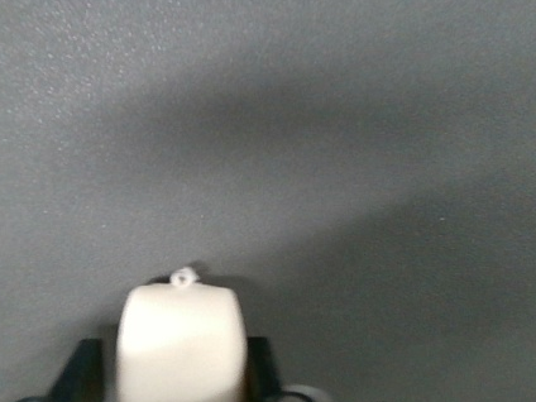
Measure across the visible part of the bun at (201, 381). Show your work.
Physical size: about 3.7 cm
Endpoints: (116, 383), (250, 380)
Apparent size = sqrt((250 - 116)^2 + (383 - 380)^2) = 134 px
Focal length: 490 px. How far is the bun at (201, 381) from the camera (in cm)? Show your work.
Distance from the camera = focal length * physical size / apparent size = 490 * 3.7 / 134 = 13.5 cm
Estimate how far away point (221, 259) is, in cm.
15.7
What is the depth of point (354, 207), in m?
0.15
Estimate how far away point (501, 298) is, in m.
0.16
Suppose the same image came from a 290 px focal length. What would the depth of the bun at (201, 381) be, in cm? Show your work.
Distance from the camera = focal length * physical size / apparent size = 290 * 3.7 / 134 = 8.0 cm
